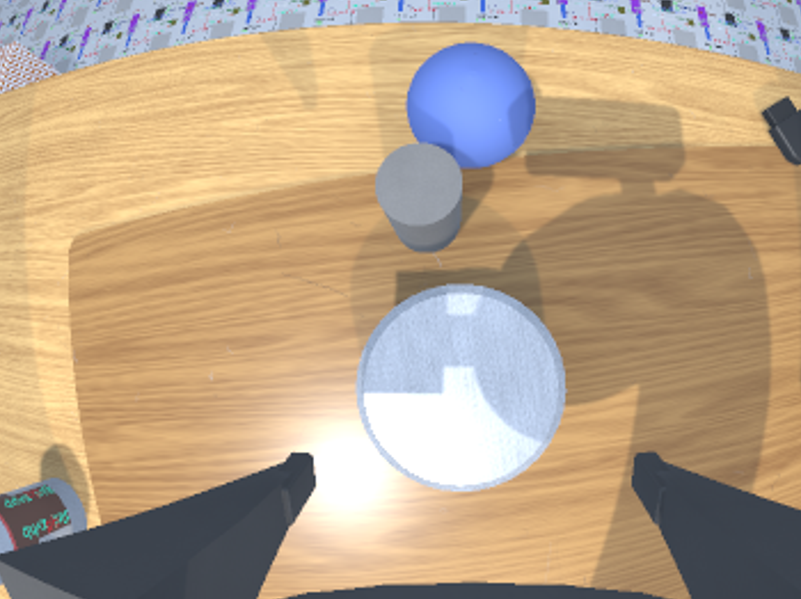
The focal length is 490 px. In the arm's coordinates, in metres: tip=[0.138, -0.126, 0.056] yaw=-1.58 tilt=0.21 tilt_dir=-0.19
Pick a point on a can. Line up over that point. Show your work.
Can: pixel (461, 387)
Spot straight below the gripper: (467, 427)
Offset right in the image ~ -0.002 m
Offset up in the image ~ 0.016 m
Image right, in the arm's axes = (cos(yaw), sin(yaw)) = (cos(-1.58), sin(-1.58)) = (-0.009, -1.000)
Image up, in the arm's axes = (-sin(yaw), cos(yaw)) = (1.000, -0.009)
Move = offset right * image right + offset up * image up = -0.002 * (-0.009, -1.000) + 0.016 * (1.000, -0.009) = (0.016, 0.002) m
Target = tip + move = (0.138, -0.126) + (0.016, 0.002) = (0.154, -0.124) m
Distance to move = sqrt(0.016**2 + 0.002**2) = 0.016 m
Lined up before moving (within 0.02 m)? 0.016 < 0.02, so yes
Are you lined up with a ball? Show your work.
Ball: pixel (472, 104)
Spot straight below the gripper: (467, 427)
Offset right in the image ~ 0.001 m
Offset up in the image ~ 0.124 m
Image right, in the arm's axes = (cos(yaw), sin(yaw)) = (cos(-1.58), sin(-1.58)) = (-0.009, -1.000)
Image up, in the arm's axes = (-sin(yaw), cos(yaw)) = (1.000, -0.009)
Move = offset right * image right + offset up * image up = 0.001 * (-0.009, -1.000) + 0.124 * (1.000, -0.009) = (0.124, -0.002) m
Target = tip + move = (0.138, -0.126) + (0.124, -0.002) = (0.262, -0.128) m
Distance to move = sqrt(0.124**2 + (-0.002)**2) = 0.124 m
Lined up (within 0.02 m)? 0.124 >= 0.02, so no
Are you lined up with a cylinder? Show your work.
Cylinder: pixel (422, 195)
Spot straight below the gripper: (467, 427)
Offset right in the image ~ -0.017 m
Offset up in the image ~ 0.085 m
Image right, in the arm's axes = (cos(yaw), sin(yaw)) = (cos(-1.58), sin(-1.58)) = (-0.009, -1.000)
Image up, in the arm's axes = (-sin(yaw), cos(yaw)) = (1.000, -0.009)
Move = offset right * image right + offset up * image up = -0.017 * (-0.009, -1.000) + 0.085 * (1.000, -0.009) = (0.085, 0.016) m
Target = tip + move = (0.138, -0.126) + (0.085, 0.016) = (0.223, -0.110) m
Distance to move = sqrt(0.085**2 + 0.016**2) = 0.086 m
Lined up (within 0.02 m)? 0.086 >= 0.02, so no
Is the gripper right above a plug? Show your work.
Plug: pixel (792, 131)
Spot straight below the gripper: (467, 427)
Offset right in the image ~ 0.188 m
Offset up in the image ~ 0.151 m
Image right, in the arm's axes = (cos(yaw), sin(yaw)) = (cos(-1.58), sin(-1.58)) = (-0.009, -1.000)
Image up, in the arm's axes = (-sin(yaw), cos(yaw)) = (1.000, -0.009)
Move = offset right * image right + offset up * image up = 0.188 * (-0.009, -1.000) + 0.151 * (1.000, -0.009) = (0.149, -0.189) m
Target = tip + move = (0.138, -0.126) + (0.149, -0.189) = (0.287, -0.315) m
Distance to move = sqrt(0.149**2 + (-0.189)**2) = 0.241 m
Lined up (within 0.02 m)? 0.241 >= 0.02, so no
